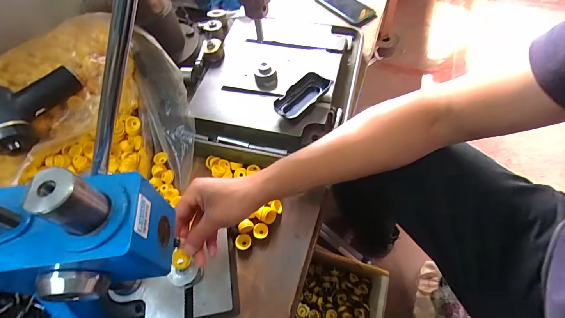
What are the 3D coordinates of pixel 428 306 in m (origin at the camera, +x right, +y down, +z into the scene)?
(0.324, 0.329, 0.655)

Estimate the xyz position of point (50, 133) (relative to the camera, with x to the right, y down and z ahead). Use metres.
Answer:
(-0.384, -0.043, 0.485)

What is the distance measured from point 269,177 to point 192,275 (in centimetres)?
16.6

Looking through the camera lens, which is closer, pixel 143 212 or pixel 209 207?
pixel 143 212

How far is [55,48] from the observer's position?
0.523 metres

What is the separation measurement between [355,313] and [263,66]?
1.813ft

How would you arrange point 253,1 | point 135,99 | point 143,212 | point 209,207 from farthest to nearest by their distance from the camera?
point 135,99, point 253,1, point 209,207, point 143,212

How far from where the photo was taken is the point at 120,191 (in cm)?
21.7

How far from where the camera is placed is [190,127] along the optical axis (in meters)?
0.536

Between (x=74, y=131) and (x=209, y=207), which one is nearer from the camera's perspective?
(x=209, y=207)

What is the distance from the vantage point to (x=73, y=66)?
51.3 cm

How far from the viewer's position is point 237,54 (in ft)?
2.015

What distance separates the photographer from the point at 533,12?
1284 millimetres

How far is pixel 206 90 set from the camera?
0.560m

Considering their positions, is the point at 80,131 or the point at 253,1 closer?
the point at 253,1

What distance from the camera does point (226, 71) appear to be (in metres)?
0.579

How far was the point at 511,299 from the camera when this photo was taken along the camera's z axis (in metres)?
0.414

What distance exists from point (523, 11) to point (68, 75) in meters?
1.718

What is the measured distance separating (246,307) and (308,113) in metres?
0.319

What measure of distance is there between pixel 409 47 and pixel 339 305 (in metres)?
1.110

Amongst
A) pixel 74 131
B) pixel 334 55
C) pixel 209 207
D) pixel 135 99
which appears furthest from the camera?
pixel 334 55

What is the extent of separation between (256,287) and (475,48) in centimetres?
129.2

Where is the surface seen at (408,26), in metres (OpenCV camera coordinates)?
(0.551, -0.581, 1.289)
